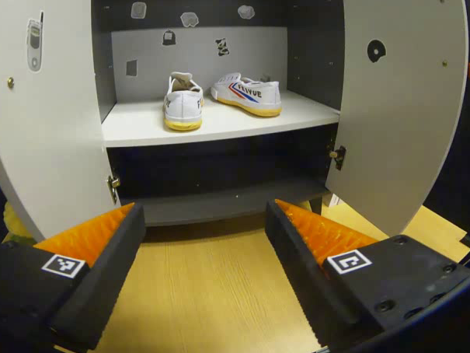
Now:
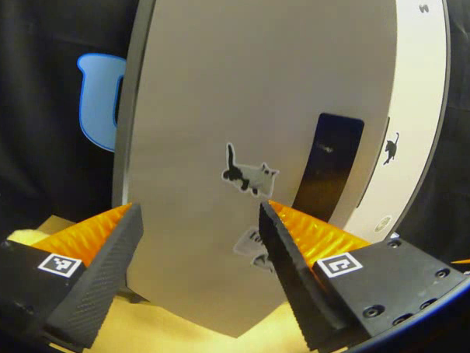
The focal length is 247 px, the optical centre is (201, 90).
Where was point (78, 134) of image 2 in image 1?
hidden
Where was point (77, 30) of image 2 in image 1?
hidden
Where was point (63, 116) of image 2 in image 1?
hidden
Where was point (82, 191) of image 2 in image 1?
hidden
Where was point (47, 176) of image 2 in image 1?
hidden
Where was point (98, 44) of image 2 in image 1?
hidden
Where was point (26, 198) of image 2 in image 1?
hidden
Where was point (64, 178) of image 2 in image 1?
hidden
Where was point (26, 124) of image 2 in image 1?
out of view
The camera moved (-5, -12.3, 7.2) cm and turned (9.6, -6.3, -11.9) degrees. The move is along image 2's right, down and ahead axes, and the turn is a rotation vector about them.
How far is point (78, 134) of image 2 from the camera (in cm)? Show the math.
Match in image 1: hidden, so can't triangulate
Depth by eye ≈ 62.6 cm
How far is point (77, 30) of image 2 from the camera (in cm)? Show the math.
Match in image 1: hidden, so can't triangulate
Depth by eye ≈ 62.2 cm
